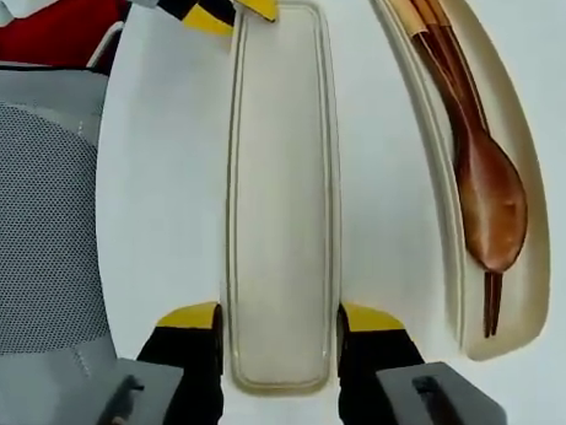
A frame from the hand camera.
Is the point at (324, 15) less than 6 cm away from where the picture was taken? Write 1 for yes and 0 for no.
0
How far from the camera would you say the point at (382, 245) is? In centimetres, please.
11.8 cm
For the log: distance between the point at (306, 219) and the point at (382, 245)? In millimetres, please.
39 mm
